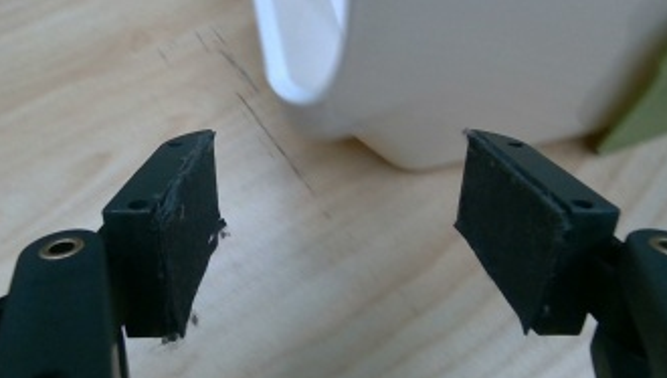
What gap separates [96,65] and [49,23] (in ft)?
0.16

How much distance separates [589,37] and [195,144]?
11.7 cm

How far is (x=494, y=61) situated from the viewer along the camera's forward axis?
0.13 meters

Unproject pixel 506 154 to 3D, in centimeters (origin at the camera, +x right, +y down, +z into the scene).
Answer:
(3.7, -0.7, 9.5)

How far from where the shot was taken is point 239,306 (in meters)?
0.15

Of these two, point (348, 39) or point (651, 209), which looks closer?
point (348, 39)

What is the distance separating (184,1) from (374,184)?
0.15 meters

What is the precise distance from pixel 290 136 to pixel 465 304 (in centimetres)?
9.5

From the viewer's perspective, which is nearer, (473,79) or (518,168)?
(518,168)

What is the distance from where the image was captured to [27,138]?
0.610 feet

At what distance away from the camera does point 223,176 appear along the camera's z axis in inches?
6.98

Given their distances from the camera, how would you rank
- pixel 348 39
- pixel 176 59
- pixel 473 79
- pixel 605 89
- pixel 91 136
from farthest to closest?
pixel 176 59
pixel 91 136
pixel 605 89
pixel 473 79
pixel 348 39

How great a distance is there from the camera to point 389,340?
147mm

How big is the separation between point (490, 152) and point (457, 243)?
0.07 metres

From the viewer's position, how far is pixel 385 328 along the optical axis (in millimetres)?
149

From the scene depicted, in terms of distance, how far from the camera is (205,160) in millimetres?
98

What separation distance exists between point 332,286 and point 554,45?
10.4cm

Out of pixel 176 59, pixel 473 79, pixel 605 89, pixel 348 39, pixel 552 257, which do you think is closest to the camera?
pixel 552 257

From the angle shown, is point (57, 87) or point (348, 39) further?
point (57, 87)

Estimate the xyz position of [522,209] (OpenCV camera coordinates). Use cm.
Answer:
(3.6, 0.4, 8.7)

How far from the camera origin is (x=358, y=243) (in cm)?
16.3

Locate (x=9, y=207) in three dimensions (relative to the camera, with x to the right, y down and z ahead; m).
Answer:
(-0.131, 0.007, 0.169)

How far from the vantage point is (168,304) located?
77 mm
